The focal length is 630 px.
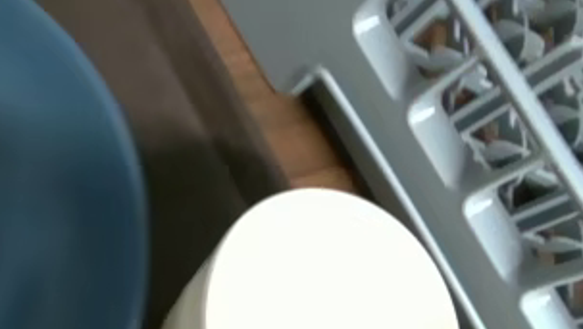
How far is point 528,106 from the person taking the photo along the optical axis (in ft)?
0.658

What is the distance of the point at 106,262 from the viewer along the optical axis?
17.9 cm

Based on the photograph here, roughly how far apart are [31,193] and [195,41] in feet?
0.336

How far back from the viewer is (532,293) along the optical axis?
0.225 metres

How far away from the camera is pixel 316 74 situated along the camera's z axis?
0.852 ft

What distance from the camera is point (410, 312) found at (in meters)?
0.166

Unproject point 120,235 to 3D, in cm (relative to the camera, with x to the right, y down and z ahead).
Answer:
(-5.0, 2.1, 17.8)

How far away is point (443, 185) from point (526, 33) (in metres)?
0.154

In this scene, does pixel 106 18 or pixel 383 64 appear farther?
pixel 106 18

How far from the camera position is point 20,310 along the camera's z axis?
0.630 feet

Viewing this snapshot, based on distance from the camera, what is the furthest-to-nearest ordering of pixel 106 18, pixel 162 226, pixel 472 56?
pixel 106 18, pixel 162 226, pixel 472 56

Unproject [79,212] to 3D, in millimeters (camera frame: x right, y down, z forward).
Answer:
(-67, 15, 191)

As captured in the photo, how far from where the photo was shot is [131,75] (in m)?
0.253

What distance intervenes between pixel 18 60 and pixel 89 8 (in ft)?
0.235

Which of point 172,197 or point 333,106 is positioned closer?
point 172,197

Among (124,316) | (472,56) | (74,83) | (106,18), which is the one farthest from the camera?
(106,18)

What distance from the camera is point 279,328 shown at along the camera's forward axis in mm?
147

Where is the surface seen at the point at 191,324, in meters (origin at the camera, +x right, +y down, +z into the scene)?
(-0.025, 0.040, 0.153)

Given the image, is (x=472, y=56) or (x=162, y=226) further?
(x=162, y=226)

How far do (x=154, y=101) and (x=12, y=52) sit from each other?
70 millimetres

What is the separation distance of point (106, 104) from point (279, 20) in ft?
0.338

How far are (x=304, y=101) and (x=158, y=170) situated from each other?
80 millimetres

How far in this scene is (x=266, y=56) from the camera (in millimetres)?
278
